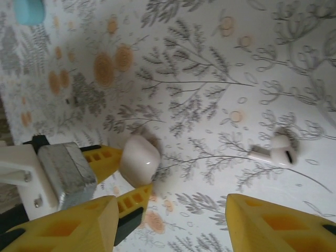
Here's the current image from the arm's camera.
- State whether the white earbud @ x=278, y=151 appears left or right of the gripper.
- Right
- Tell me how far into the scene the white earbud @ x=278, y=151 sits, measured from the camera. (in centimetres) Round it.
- 13cm
